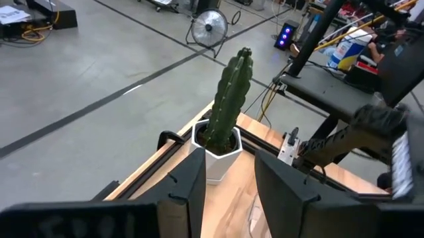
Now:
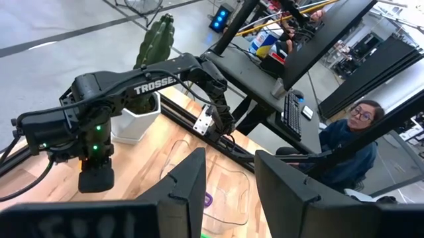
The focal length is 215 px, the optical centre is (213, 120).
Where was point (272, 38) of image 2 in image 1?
[358, 47]
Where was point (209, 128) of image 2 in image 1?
[294, 161]
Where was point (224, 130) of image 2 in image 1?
[314, 163]
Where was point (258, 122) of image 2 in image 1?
[352, 148]
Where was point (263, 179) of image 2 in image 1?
on the gripper
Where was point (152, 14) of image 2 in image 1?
[218, 45]
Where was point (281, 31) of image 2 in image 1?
[369, 36]
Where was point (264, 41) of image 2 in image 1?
[347, 51]
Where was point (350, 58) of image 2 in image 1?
out of view
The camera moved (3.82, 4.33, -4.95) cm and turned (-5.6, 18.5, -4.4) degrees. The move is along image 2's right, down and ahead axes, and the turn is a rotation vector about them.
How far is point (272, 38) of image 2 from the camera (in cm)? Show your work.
Match in image 1: (358, 47)
Lens distortion: small
Corrected for the turn = (358, 47) rotated by (5.6, -18.5, 4.4) degrees = (281, 43)
Disparity in x = 281 - 272 = 9 px, too small to triangulate
Depth ≈ 119.9 cm
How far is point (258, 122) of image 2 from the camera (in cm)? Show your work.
Match in image 1: (352, 148)
Lens distortion: small
Corrected for the turn = (352, 148) rotated by (5.6, -18.5, 4.4) degrees = (266, 131)
Disparity in y = 131 - 122 = 9 px, too small to triangulate
Depth ≈ 110.6 cm
